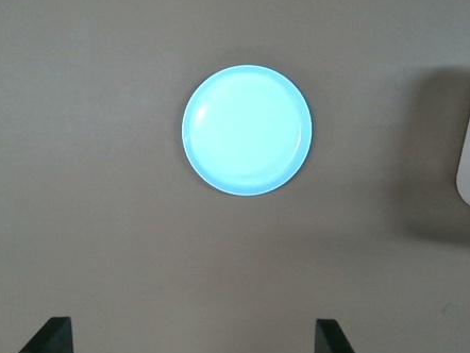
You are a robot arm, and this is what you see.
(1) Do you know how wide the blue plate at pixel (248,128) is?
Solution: 18.5 cm wide.
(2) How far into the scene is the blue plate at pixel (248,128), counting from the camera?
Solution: Depth: 60.1 cm.
